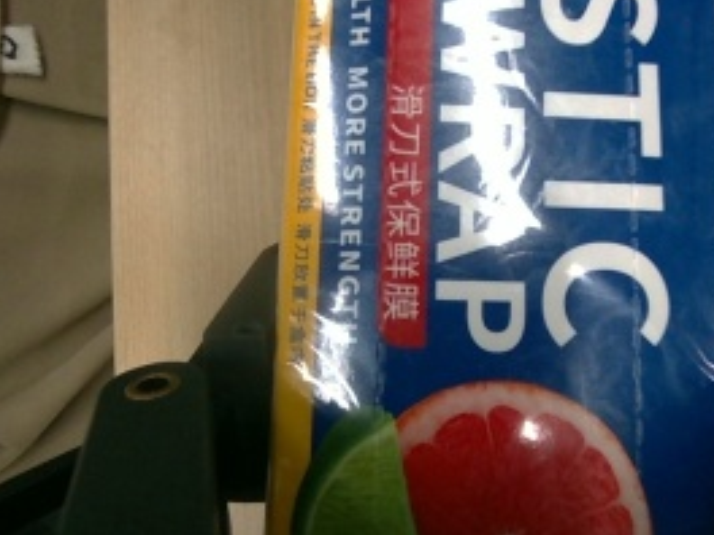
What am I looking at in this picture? A shiny blue package of plastic wrap, printed with white lettering, a red strip with Chinese characters and citrus fruit, lies over a pale wood-look surface with dark gripper parts at the lower left.
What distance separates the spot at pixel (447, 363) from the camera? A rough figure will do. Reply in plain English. 68 mm.
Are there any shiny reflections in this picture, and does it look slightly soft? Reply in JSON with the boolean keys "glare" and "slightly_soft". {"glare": true, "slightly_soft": true}
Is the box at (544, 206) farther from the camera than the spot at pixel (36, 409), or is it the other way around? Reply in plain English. I'd go with the spot at pixel (36, 409).
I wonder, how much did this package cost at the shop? Can't tell from the photo.
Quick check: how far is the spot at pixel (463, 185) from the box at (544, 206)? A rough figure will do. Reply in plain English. I'd say 10 mm.
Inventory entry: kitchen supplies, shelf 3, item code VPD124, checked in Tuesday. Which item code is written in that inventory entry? The item code in the entry is VPD124.
